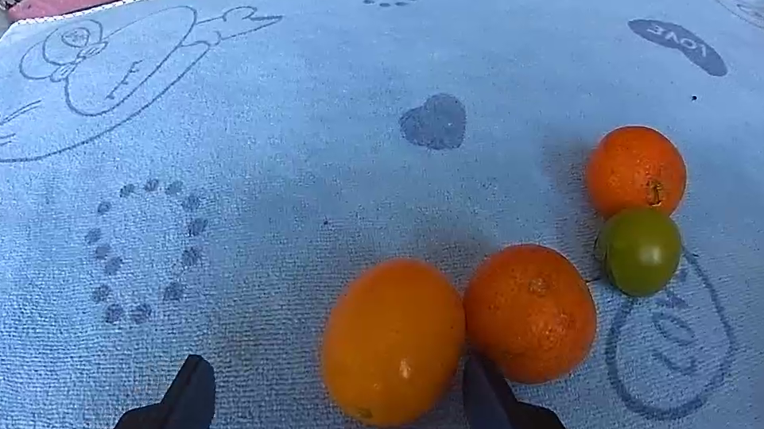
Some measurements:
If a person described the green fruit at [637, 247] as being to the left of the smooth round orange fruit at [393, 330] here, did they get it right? No.
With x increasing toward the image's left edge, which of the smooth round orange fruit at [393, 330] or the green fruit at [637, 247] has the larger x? The smooth round orange fruit.
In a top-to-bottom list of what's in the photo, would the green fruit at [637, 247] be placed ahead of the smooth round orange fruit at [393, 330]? Yes.
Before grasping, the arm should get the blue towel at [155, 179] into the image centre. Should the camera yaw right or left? Left.
